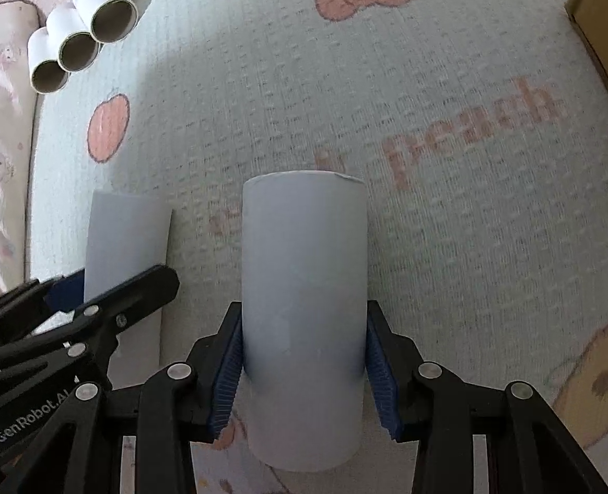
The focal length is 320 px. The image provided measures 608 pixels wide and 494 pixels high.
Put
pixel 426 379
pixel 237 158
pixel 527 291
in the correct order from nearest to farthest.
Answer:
pixel 426 379 → pixel 527 291 → pixel 237 158

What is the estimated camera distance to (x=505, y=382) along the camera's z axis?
0.103 metres

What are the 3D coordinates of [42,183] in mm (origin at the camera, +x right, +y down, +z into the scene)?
(-235, -52, 214)

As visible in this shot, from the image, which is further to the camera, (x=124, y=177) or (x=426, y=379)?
(x=124, y=177)

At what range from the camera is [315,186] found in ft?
0.306

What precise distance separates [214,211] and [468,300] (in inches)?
4.59

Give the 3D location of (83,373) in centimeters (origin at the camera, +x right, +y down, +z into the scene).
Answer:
(-7.3, 4.4, 8.3)

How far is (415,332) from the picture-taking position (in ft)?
0.385

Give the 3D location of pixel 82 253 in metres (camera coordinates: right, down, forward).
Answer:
(-0.154, 0.007, 0.186)

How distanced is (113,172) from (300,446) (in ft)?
0.600

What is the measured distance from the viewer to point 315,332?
9.3 cm

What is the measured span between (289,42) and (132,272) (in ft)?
0.435

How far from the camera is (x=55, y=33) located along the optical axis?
17.0cm

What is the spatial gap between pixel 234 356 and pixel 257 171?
8.1 centimetres

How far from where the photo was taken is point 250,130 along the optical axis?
14.1 cm

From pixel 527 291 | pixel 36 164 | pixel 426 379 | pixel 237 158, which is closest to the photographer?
pixel 426 379

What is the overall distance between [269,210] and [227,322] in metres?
0.040

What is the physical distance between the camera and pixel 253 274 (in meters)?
0.099

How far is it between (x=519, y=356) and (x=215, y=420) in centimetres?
11.1

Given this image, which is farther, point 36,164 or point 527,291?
point 36,164

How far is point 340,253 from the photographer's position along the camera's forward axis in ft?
0.314

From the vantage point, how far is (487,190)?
10.7 cm

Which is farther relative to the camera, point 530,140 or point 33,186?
point 33,186
